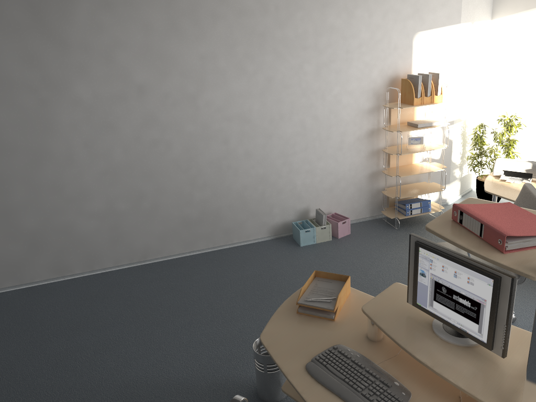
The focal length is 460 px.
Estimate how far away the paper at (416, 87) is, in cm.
494.8
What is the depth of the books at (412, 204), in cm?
540.9
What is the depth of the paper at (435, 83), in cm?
500.3
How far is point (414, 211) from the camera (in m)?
5.383
